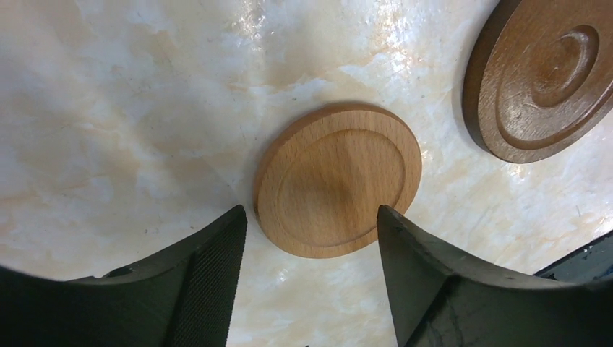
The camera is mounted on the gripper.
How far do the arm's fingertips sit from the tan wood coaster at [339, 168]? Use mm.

26

